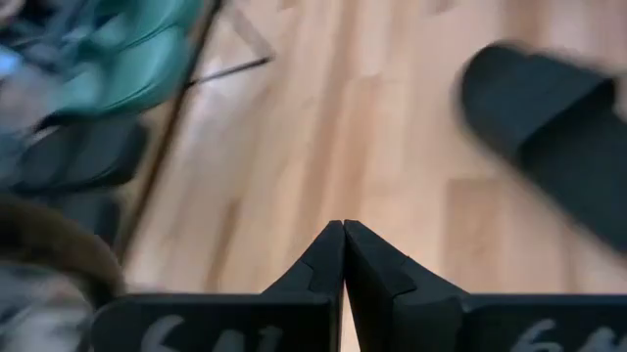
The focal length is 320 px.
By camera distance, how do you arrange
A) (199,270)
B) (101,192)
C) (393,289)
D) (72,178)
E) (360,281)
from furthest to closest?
(199,270) → (72,178) → (101,192) → (360,281) → (393,289)

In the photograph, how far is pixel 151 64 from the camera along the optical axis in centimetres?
35.2

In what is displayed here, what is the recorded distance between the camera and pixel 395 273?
6.7cm

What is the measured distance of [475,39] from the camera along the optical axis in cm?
36.8

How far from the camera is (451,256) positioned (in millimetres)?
291

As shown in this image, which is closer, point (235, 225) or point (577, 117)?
point (577, 117)

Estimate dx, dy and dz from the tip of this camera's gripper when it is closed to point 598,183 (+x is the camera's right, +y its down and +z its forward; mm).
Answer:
(198, -16, 122)

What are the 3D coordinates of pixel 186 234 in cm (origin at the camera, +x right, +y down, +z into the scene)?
(-19.5, 8.3, 47.7)

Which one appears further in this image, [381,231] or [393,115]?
[393,115]

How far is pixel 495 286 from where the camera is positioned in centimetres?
26.5

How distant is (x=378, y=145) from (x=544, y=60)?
0.567 ft

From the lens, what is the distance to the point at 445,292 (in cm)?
6.0

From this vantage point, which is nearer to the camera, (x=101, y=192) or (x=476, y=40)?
(x=101, y=192)

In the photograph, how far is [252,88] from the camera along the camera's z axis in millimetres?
540

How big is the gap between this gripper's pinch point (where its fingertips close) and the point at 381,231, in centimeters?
23.4

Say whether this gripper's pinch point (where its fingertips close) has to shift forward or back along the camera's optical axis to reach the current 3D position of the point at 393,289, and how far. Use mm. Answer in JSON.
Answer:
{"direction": "back", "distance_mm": 48}

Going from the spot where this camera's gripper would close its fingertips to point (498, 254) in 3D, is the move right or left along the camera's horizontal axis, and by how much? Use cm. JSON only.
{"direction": "right", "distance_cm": 14.8}

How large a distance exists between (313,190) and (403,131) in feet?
0.418

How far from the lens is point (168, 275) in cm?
46.1

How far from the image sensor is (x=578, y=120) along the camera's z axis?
254mm

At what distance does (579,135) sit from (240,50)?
0.547 m

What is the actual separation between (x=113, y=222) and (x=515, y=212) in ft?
1.151

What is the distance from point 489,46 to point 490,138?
11.3 cm

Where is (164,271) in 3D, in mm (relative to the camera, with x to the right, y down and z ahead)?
(-226, 138, 469)

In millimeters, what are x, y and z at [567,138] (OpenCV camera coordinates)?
(207, -33, 258)

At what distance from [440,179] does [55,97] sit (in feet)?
1.498

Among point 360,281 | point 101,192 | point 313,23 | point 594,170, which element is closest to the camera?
point 360,281
